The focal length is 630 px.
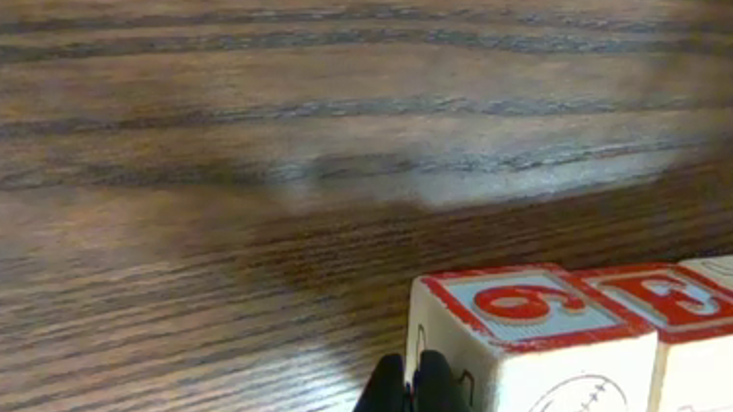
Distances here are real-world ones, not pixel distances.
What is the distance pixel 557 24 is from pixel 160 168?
71 millimetres

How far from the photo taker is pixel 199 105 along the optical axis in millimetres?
90

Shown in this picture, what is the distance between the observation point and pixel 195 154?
0.299 feet

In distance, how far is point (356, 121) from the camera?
0.10 metres

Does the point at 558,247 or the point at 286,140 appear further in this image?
the point at 558,247

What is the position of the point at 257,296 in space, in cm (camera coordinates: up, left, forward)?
(-1.4, 1.7, 10.1)

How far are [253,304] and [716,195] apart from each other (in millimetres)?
106

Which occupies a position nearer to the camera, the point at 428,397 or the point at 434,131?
the point at 428,397

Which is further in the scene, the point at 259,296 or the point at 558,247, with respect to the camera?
the point at 558,247

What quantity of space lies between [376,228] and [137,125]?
0.04 meters

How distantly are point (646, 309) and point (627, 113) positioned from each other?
3.9 centimetres

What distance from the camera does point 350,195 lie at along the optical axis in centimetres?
10.2

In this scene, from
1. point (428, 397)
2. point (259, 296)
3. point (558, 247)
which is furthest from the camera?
point (558, 247)

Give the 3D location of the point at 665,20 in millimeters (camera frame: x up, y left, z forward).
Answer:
(37, -60, 119)

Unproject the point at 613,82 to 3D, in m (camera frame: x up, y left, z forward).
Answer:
(0.024, -0.048, 0.118)

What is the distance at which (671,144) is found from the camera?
12.9 cm

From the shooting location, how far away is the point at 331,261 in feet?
0.34

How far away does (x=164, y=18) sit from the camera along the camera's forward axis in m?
0.09

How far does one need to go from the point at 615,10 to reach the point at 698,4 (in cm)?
2.3

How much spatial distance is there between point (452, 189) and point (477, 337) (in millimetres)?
29

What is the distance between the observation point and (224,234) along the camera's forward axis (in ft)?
0.32

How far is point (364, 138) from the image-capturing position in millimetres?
101

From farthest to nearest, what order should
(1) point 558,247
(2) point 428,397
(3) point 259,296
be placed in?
(1) point 558,247, (3) point 259,296, (2) point 428,397
